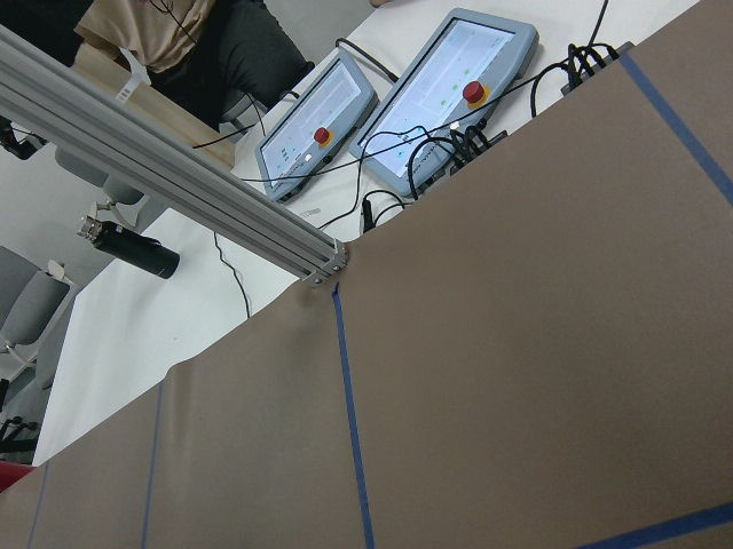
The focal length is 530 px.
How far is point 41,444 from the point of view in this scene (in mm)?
1389

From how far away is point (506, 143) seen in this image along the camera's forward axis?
0.57 meters

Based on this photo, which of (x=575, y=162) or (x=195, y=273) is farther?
(x=195, y=273)

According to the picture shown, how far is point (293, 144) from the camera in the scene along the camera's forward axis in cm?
107.5

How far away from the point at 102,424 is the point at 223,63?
3.232 feet

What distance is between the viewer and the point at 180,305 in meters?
1.19

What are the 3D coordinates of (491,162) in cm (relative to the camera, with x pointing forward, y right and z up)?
(57.8, 13.5, 12.0)

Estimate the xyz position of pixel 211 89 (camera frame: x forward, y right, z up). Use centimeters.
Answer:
(157.3, -46.5, 54.5)

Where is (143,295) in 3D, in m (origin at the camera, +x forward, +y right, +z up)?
(1.353, -0.573, -0.058)

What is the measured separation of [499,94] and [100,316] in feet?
4.17

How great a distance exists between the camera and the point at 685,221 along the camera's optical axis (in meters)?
0.41

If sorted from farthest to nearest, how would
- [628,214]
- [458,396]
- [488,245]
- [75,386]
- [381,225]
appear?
[75,386], [381,225], [488,245], [458,396], [628,214]

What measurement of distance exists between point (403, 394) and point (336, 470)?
110mm

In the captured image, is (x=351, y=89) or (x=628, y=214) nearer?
(x=628, y=214)

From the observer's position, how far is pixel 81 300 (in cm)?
167.5

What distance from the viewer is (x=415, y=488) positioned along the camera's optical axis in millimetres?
477

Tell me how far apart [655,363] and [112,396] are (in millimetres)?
1180

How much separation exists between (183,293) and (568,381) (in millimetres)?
970

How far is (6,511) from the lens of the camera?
1.10m

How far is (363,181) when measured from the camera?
902mm

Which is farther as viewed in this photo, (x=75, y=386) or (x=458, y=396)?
(x=75, y=386)

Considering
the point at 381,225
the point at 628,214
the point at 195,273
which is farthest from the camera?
the point at 195,273

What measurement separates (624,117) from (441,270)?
226 millimetres
